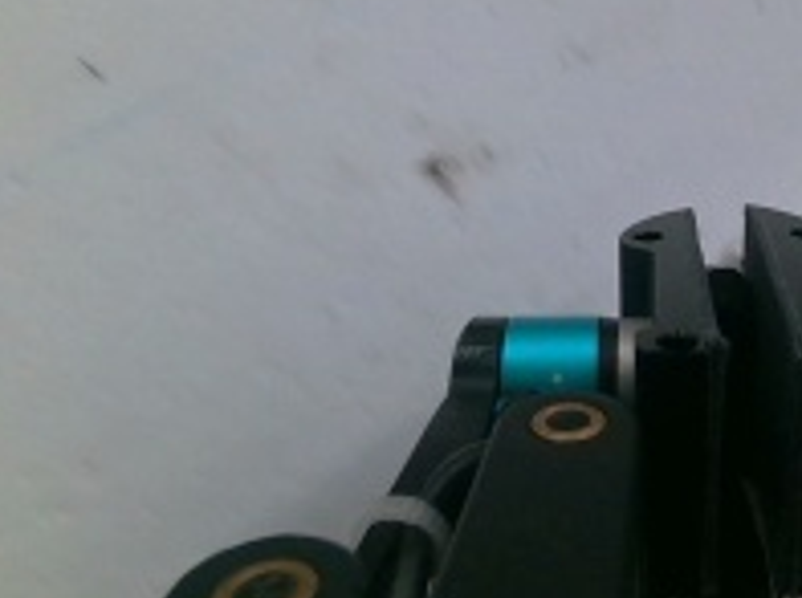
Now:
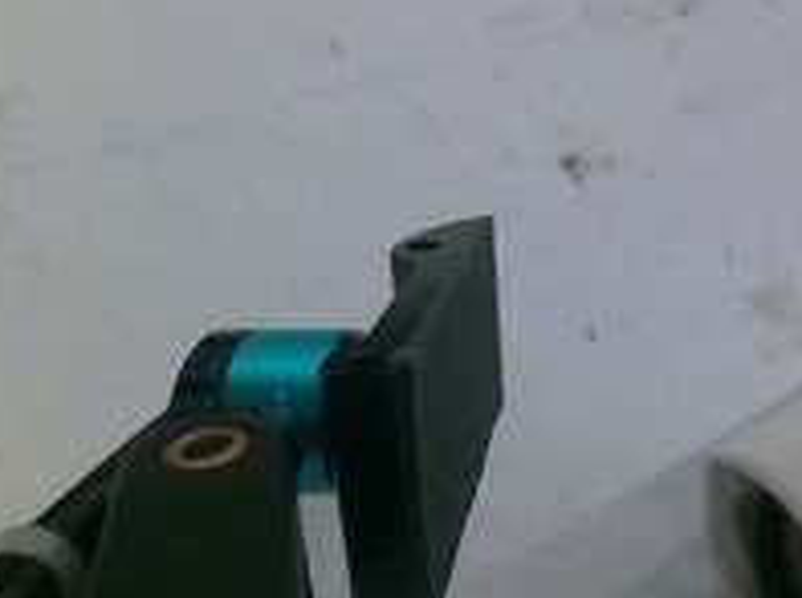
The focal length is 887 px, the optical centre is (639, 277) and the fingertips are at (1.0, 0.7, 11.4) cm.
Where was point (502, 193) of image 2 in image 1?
[351, 230]
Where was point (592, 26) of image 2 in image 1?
out of view
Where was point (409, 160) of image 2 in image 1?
[216, 212]
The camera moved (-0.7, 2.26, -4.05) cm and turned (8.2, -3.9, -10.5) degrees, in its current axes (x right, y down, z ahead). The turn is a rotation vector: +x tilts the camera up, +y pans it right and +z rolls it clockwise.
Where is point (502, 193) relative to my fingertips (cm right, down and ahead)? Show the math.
In image 1: (351, 230)
Lens distortion: small
Without the rotation = (351, 230) rotated by (-8.2, 3.9, 10.5) degrees = (418, 311)
Shift in y = 311 − 193 = 118 px
Pixels from centre = 311 − 277 = 34 px
Depth = (focal length × move down − pixels from centre × move ahead) ÷ shift = (887 × 2.26 − 34 × (-4.05)) ÷ 118 = (2004.62 − (-137.7)) ÷ 118 = 2142.32 ÷ 118 = 18.2 cm
Right of the camera = (x − centre x) × depth ÷ focal length = (502 − 639) × 18.2 ÷ 887 = -2.8 cm
Down from the camera = (y − centre y) × depth ÷ focal length = (193 − 277) × 18.2 ÷ 887 = -1.7 cm
From the fingertips = (right, down, depth) − fingertips = (-2.8, -1.7, 18.2) − (1.0, 0.7, 11.4) = (-3.8, -2.4, 6.8) cm
Would the fingertips close on that exact spot? no
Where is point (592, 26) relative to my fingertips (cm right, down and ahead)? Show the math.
In image 1: out of view, so can't triangulate
Estimated depth ≈ 22.5 cm
Right of the camera = (x − centre x) × depth ÷ focal length = (592 − 639) × 22.5 ÷ 887 = -1.2 cm
Down from the camera = (y − centre y) × depth ÷ focal length = (26 − 277) × 22.5 ÷ 887 = -6.4 cm
From the fingertips = (right, down, depth) − fingertips = (-1.2, -6.4, 22.5) − (1.0, 0.7, 11.4) = (-2.2, -7.1, 11.1) cm
Would the fingertips close on that exact spot? no
